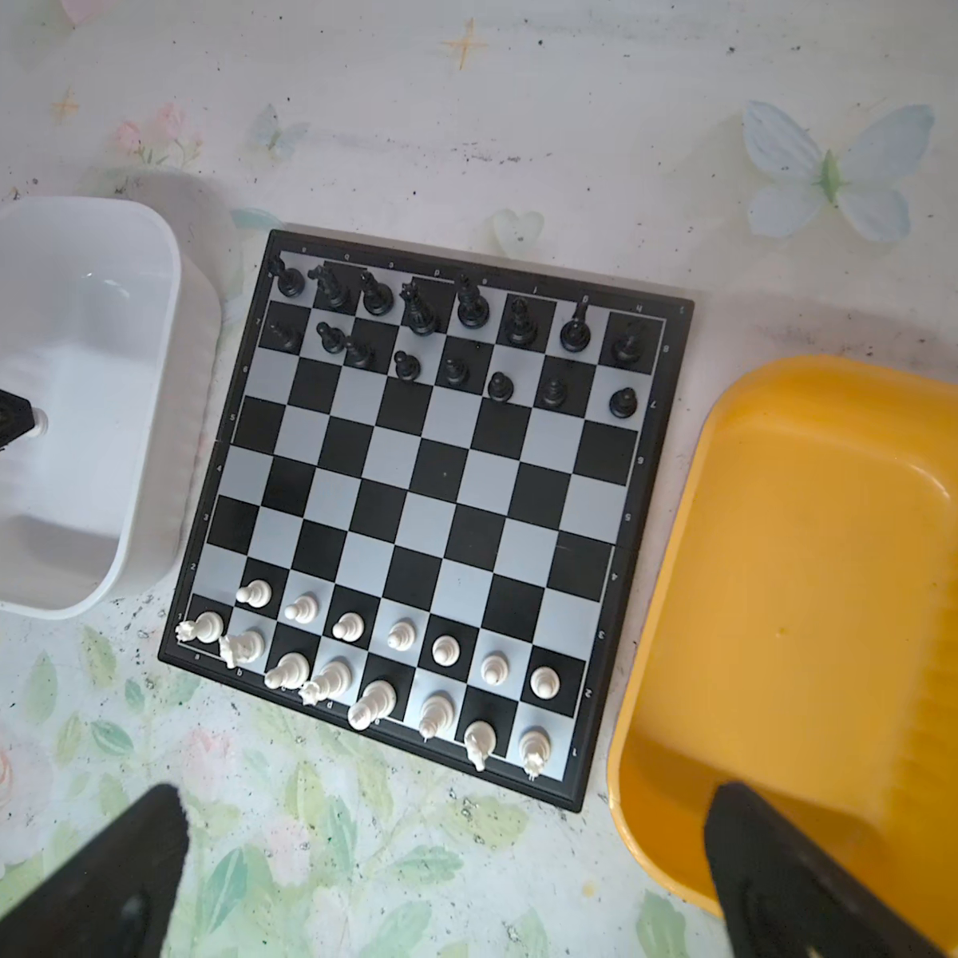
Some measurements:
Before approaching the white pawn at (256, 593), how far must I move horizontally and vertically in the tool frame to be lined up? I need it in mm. 116 mm to the left, then 111 mm down
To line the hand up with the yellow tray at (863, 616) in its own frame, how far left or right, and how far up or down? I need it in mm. 233 mm to the right, then 97 mm down
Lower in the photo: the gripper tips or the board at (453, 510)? the gripper tips
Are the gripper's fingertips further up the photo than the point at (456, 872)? yes
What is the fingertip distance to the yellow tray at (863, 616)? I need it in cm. 30.6 cm
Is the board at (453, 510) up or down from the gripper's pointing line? down
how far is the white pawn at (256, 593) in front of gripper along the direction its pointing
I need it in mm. 219 mm
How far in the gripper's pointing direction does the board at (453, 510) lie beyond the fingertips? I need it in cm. 23.2 cm
